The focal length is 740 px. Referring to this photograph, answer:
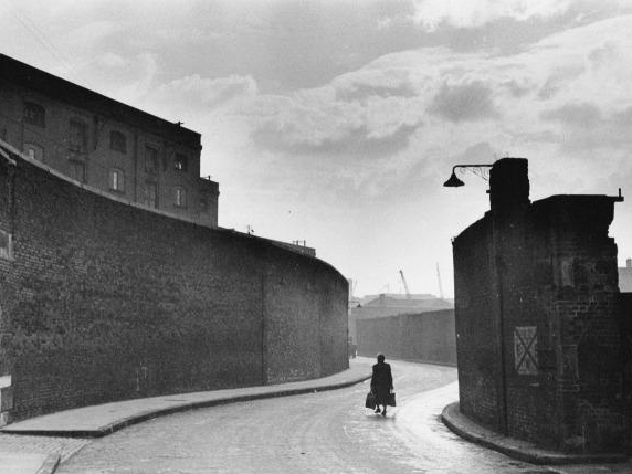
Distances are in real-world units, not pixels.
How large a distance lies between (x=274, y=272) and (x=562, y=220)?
17.8 meters

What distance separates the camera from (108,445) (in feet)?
40.9

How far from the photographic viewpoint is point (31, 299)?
605 inches

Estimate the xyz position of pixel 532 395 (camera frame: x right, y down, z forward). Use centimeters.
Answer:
(351, 257, 1212)

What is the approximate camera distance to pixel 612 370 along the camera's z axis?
11210 millimetres

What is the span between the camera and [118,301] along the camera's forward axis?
19.4 m

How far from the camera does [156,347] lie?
2124 cm

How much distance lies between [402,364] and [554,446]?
4050 cm

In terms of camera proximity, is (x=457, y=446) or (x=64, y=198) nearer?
(x=457, y=446)

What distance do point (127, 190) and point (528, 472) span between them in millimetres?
38289

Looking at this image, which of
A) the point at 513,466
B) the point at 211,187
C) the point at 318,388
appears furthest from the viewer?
the point at 211,187

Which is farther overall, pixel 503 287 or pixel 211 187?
pixel 211 187

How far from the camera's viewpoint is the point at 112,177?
145ft

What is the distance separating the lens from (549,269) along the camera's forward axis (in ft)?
38.2

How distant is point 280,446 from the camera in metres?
12.4

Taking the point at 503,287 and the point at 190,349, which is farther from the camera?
the point at 190,349

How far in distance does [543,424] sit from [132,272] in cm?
1205

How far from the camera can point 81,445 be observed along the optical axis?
484 inches

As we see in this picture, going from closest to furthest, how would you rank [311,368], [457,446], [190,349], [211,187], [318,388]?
1. [457,446]
2. [190,349]
3. [318,388]
4. [311,368]
5. [211,187]

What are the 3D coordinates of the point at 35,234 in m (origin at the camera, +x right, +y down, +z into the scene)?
(-5.86, -0.05, 15.46)

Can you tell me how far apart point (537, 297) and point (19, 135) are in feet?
108

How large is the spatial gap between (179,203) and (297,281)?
69.6ft

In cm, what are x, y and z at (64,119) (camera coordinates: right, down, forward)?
(-1386, -646, 4081)
